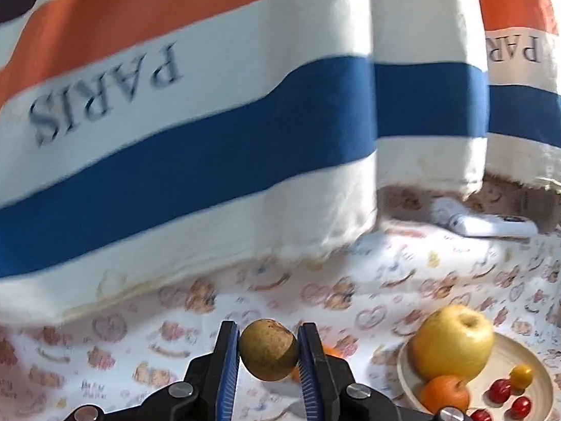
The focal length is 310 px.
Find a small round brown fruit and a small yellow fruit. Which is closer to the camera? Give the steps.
Small round brown fruit: at (268, 354), depth ≈ 10.8 cm
Small yellow fruit: at (520, 373), depth ≈ 23.7 cm
Depths: 10.8 < 23.7
Answer: small round brown fruit
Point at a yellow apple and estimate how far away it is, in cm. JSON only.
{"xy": [452, 343], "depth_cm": 25.1}
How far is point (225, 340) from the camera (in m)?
0.104
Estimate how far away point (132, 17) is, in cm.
17.3
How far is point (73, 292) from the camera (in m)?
0.206
